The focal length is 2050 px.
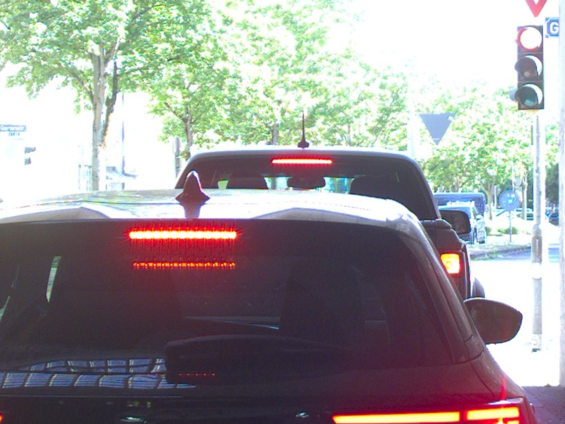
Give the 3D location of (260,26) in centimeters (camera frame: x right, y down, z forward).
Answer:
(-73, -624, 6956)

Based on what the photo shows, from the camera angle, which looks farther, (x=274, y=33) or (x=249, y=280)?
(x=274, y=33)

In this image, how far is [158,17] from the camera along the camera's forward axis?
57.0 metres

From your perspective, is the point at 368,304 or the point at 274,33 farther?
the point at 274,33

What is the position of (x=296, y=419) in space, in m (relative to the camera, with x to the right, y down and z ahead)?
(0.03, 0.44, 4.37)

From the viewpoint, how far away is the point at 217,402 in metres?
4.35

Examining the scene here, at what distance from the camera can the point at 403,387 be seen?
4.48 meters

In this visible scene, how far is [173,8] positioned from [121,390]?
56.6 m

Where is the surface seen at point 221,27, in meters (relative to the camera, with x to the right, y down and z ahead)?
(-1.66, -4.99, 56.15)

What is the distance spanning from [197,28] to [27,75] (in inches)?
205

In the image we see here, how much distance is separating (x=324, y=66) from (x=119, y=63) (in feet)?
64.8

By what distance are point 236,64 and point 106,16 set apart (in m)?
6.32

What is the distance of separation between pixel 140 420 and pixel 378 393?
0.51 m

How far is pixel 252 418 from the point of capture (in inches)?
165

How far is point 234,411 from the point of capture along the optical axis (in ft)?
14.2

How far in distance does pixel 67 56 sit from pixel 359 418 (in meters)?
55.1

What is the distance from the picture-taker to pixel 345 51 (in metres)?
77.7

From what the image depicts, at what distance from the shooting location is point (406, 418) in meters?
4.36

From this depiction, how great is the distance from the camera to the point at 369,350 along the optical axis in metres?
4.61

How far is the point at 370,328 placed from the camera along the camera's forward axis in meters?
4.62
